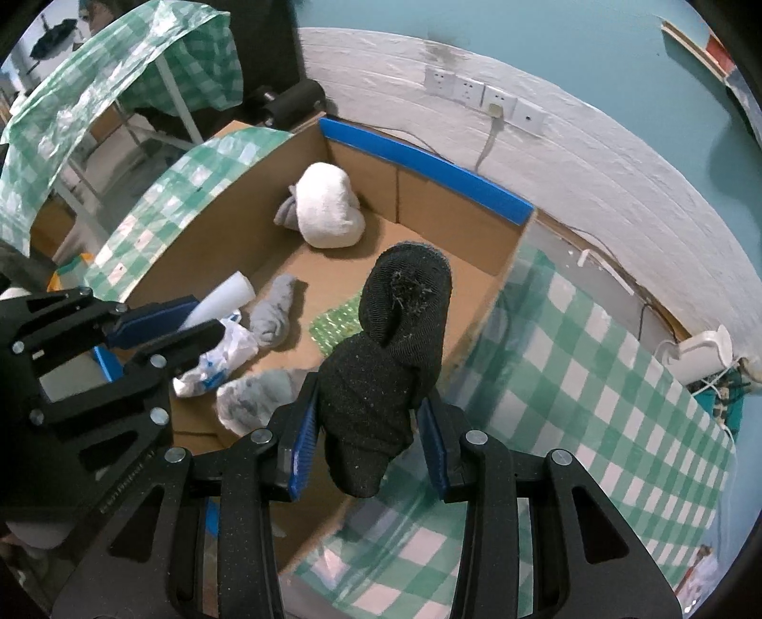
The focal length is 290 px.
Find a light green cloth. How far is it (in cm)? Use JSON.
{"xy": [551, 374], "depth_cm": 24.1}
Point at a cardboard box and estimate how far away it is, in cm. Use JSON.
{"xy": [411, 194], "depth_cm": 27.1}
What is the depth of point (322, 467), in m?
0.229
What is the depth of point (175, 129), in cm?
72.7
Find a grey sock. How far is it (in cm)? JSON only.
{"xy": [268, 319], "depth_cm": 25.1}
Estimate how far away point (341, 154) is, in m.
0.283
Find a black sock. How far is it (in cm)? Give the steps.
Location: (379, 374)
Endpoints: (335, 348), (433, 387)
Apparent span = sqrt((433 - 335)^2 + (387 - 348)^2) = 105 px
True span ≈ 3.6 cm
Depth = focal length * true span / apparent span = 290 * 3.6 / 105 = 9.9 cm
